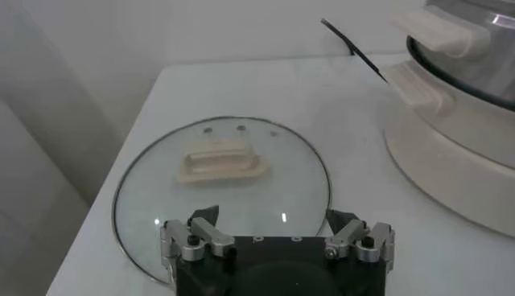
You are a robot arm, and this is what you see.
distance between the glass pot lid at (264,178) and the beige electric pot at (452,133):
22.1 cm
